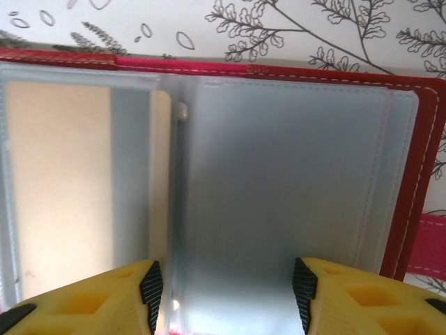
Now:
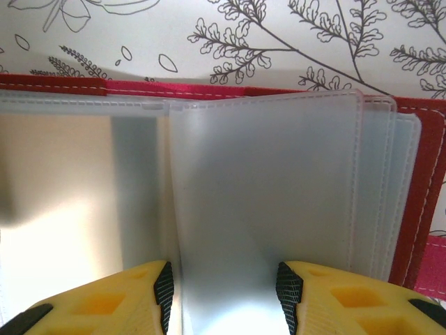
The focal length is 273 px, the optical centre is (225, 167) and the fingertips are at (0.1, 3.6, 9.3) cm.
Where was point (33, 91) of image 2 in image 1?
[45, 64]
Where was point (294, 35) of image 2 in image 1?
[306, 17]
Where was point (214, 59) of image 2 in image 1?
[230, 38]
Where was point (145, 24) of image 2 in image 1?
[166, 3]
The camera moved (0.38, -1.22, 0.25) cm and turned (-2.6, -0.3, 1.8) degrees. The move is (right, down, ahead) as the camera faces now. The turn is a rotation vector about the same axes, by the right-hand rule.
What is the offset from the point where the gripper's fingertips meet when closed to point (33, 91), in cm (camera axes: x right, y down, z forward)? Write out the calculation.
Same point in image 1: (45, 64)
Lens distortion: small
Without the rotation = (45, 64) rotated by (2.6, 0.3, -1.8) degrees = (40, 56)
Disparity in y = 56 - 91 = -35 px
Pixels from centre = 56 - 167 = -111 px
Depth = (focal length * move down - pixels from centre * move ahead) / disparity = (273 * (-1.22) - (-111) * 0.25) / (-35) = (-333.06 - (-27.75)) / (-35) = -305.31 / (-35) = 8.7 cm
Right of the camera = (x - centre x) * depth / focal length = (33 - 225) * 8.7 / 273 = -6.1 cm
Down from the camera = (y - centre y) * depth / focal length = (91 - 167) * 8.7 / 273 = -2.4 cm
Offset = (right, down, depth) - fingertips = (-6.1, -2.4, 8.7) - (0.1, 3.6, 9.3) = (-6.2, -6.0, -0.6) cm
Between the fingers? no
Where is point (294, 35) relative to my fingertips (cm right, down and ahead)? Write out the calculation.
Same point in image 1: (306, 17)
Lens distortion: small
Without the rotation = (306, 17) rotated by (2.6, 0.3, -1.8) degrees = (305, -2)
Disparity in y = -2 - 35 = -37 px
Pixels from centre = -2 - 167 = -169 px
Depth = (focal length * move down - pixels from centre * move ahead) / disparity = (273 * (-1.22) - (-169) * 0.25) / (-37) = (-333.06 - (-42.25)) / (-37) = -290.81 / (-37) = 7.9 cm
Right of the camera = (x - centre x) * depth / focal length = (294 - 225) * 7.9 / 273 = 2.0 cm
Down from the camera = (y - centre y) * depth / focal length = (35 - 167) * 7.9 / 273 = -3.8 cm
Offset = (right, down, depth) - fingertips = (2.0, -3.8, 7.9) - (0.1, 3.6, 9.3) = (1.9, -7.4, -1.4) cm
Between the fingers? no
